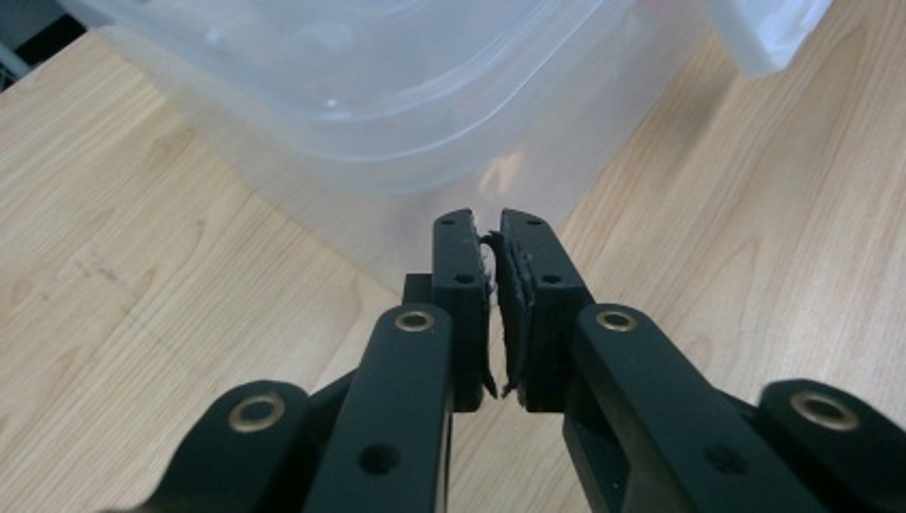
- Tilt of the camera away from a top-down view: 31°
